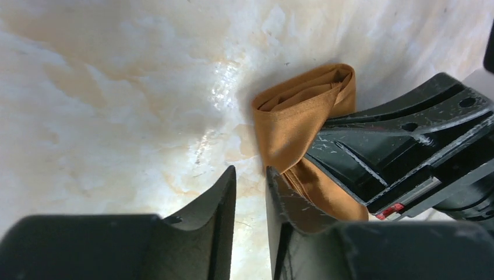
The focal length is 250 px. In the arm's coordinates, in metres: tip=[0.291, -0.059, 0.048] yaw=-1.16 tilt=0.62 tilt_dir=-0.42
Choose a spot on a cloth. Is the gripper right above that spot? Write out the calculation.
Cloth: at (293, 107)
Spot straight below the gripper: (227, 146)
Error right in the image ≈ 0.033 m
Error up in the image ≈ 0.034 m
Image right, in the arm's axes = (cos(yaw), sin(yaw)) = (cos(-1.16), sin(-1.16)) = (0.399, -0.917)
Image up, in the arm's axes = (-sin(yaw), cos(yaw)) = (0.917, 0.399)
Move = error right × image right + error up × image up = 0.033 × (0.399, -0.917) + 0.034 × (0.917, 0.399) = (0.044, -0.017) m
New position = tip + move = (0.291, -0.059) + (0.044, -0.017) = (0.335, -0.076) m
Distance to move = √(0.044² + (-0.017)²) = 0.047 m
Lined up (within 0.02 m)? 0.047 ≥ 0.02, so no
